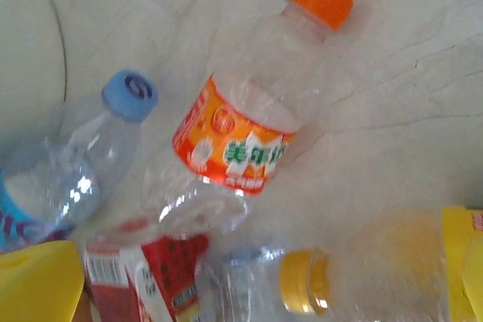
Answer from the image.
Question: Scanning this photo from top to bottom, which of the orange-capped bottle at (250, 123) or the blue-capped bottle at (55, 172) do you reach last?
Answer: the blue-capped bottle

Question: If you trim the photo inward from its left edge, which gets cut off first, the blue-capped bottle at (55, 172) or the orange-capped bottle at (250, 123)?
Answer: the blue-capped bottle

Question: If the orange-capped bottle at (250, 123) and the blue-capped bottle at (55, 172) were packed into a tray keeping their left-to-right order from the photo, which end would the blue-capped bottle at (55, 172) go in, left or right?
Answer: left

